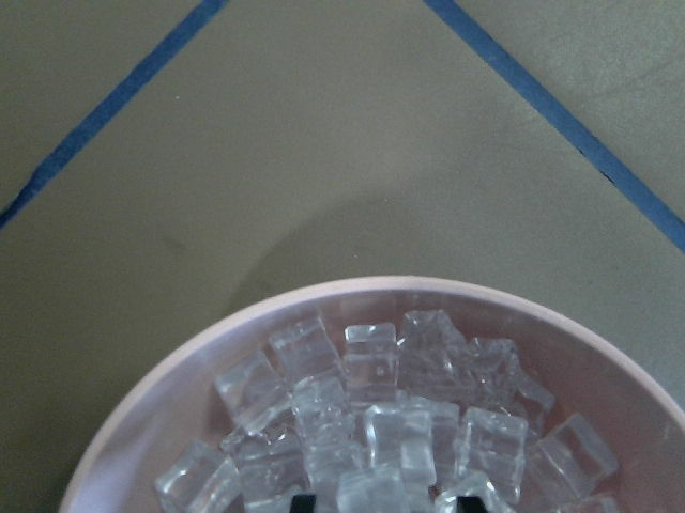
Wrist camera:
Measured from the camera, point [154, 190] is 24.0 centimetres away.
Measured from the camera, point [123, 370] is 23.9 centimetres away.
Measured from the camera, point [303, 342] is 18.3 centimetres away.
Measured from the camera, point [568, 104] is 23.3 centimetres away.
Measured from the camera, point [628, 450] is 16.7 centimetres away.
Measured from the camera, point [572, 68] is 23.4 centimetres away.
